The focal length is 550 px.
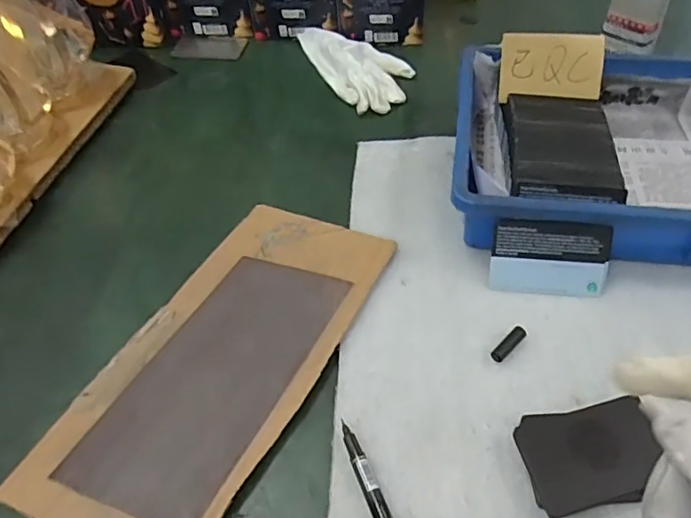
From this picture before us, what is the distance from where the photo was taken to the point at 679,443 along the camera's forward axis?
7.78 inches

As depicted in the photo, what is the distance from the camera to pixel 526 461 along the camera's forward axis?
317 mm

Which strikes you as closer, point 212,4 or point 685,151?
point 685,151

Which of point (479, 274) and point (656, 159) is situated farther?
point (656, 159)

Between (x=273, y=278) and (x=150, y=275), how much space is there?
0.336ft

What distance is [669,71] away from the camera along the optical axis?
1.705 ft

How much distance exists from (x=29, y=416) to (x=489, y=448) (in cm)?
29.3

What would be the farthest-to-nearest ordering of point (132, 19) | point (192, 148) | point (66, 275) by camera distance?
point (132, 19), point (192, 148), point (66, 275)

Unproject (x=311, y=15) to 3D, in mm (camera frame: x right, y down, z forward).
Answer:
(-40, -301, 686)

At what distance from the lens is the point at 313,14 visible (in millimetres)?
685

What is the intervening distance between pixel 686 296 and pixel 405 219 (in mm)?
231

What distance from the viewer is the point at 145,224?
0.49 m

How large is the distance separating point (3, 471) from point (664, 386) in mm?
368

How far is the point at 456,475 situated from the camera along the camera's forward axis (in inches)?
12.67

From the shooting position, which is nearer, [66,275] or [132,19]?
[66,275]

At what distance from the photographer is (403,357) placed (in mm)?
379

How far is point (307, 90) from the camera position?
0.62 m

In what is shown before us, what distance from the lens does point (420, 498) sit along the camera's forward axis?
1.035 feet

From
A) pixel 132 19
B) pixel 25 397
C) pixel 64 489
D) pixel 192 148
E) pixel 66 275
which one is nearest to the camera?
pixel 64 489

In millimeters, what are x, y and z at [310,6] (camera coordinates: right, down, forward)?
(-41, -308, 677)

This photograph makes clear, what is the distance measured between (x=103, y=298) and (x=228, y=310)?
10.2 cm

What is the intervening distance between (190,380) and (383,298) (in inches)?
5.80

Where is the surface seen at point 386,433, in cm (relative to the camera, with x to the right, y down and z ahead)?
(2.6, 11.1, 34.4)
